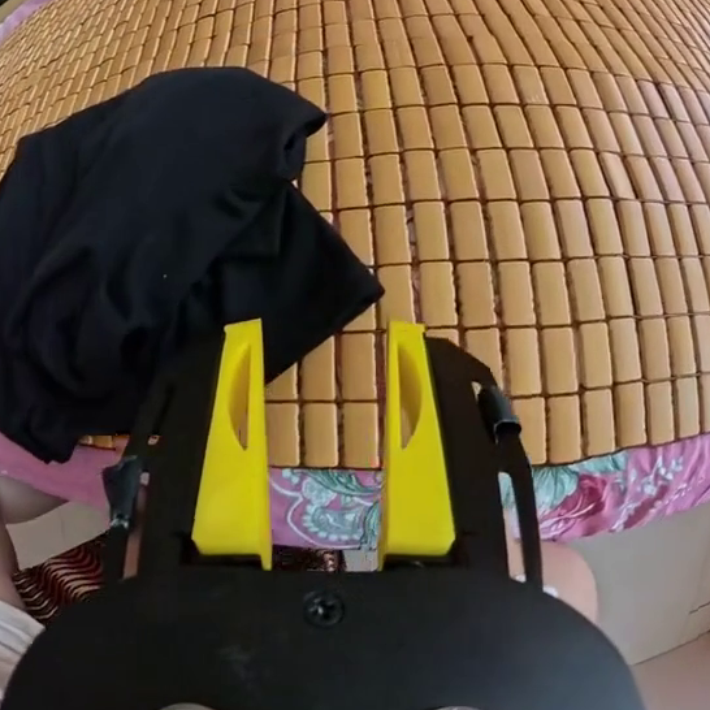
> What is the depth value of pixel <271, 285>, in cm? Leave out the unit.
25.0
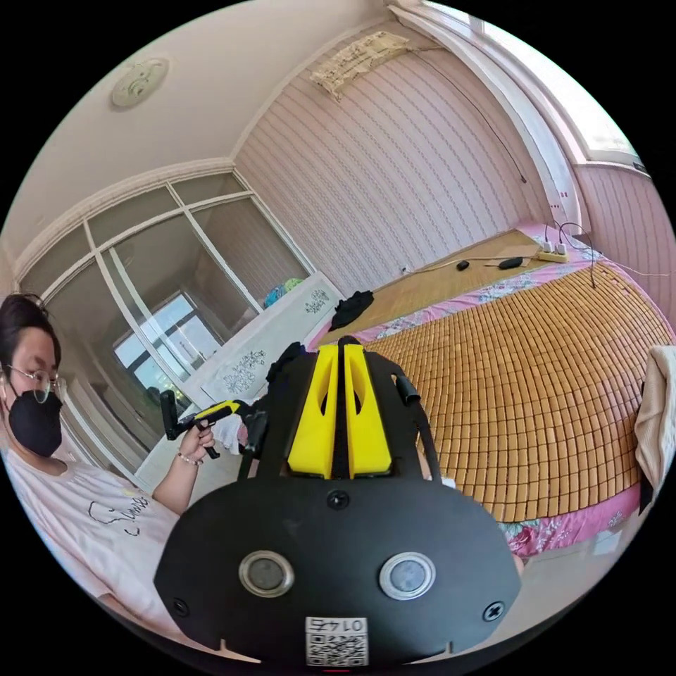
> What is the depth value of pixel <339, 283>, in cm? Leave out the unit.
259.0
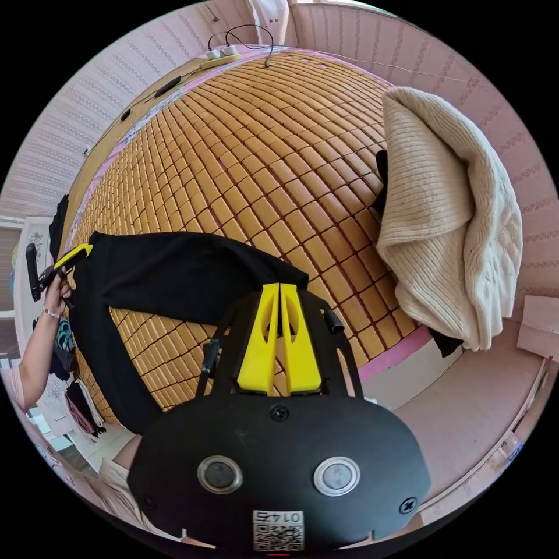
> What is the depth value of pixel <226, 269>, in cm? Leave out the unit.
23.8
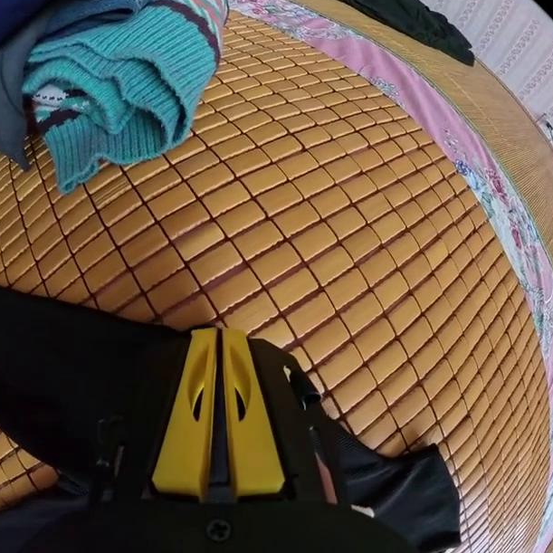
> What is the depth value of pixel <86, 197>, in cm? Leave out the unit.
21.8
